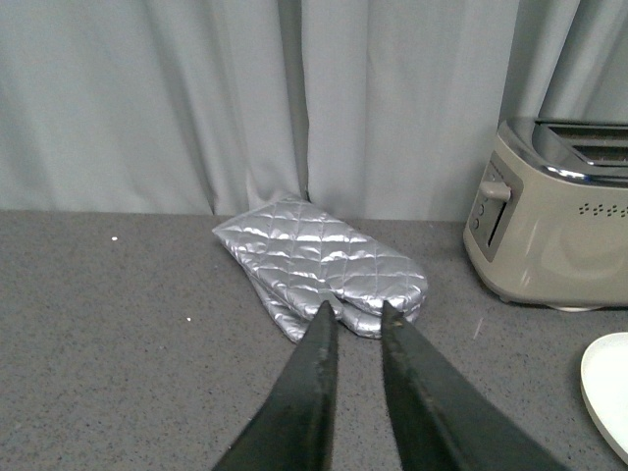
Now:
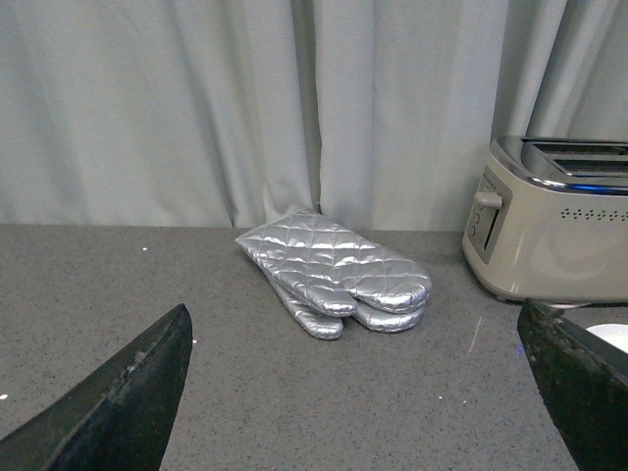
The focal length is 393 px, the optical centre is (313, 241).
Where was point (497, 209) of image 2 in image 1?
[504, 202]
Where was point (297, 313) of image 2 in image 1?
[277, 316]
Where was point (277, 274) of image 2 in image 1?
[256, 271]
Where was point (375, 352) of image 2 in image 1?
[362, 362]
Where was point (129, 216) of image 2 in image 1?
[99, 201]
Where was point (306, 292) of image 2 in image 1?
[286, 294]
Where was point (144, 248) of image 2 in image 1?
[114, 238]
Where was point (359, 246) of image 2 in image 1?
[349, 239]
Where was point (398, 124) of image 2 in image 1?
[396, 102]
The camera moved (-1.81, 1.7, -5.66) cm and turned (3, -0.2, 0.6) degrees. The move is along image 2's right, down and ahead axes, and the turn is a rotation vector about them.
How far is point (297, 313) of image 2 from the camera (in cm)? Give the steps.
In image 1: (277, 316)
Lens distortion: small
Corrected for the turn = (277, 316) rotated by (-3, 0.2, -0.6) degrees = (279, 338)
Disparity in y = 338 - 313 = 25 px
Pixels from centre = 338 - 241 = 97 px
Depth = (focal length · move down - pixels from centre · move ahead) / disparity = (393 · 1.7 - 97 · (-5.66)) / 25 = (668.1 - (-549.02)) / 25 = 1217.12 / 25 = 48.7 cm
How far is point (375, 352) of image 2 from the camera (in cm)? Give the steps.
In image 1: (362, 362)
Lens distortion: small
Corrected for the turn = (362, 362) rotated by (-3, 0.2, -0.6) degrees = (366, 384)
Disparity in y = 384 - 352 = 32 px
Pixels from centre = 384 - 241 = 143 px
Depth = (focal length · move down - pixels from centre · move ahead) / disparity = (393 · 1.7 - 143 · (-5.66)) / 32 = (668.1 - (-809.38)) / 32 = 1477.48 / 32 = 46.2 cm
